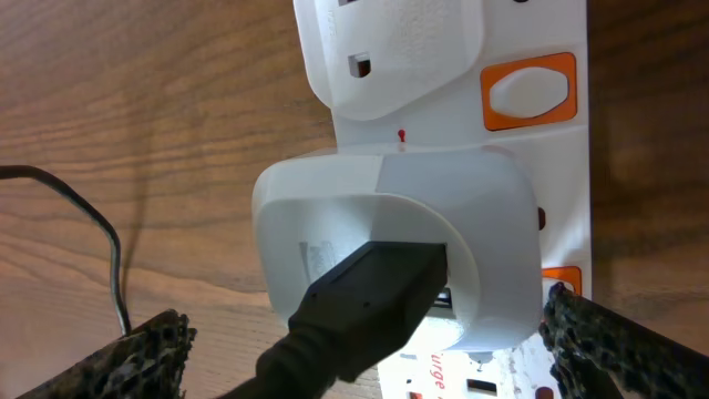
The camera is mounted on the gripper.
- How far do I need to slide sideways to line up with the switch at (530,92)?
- Should be 1.7 inches right.
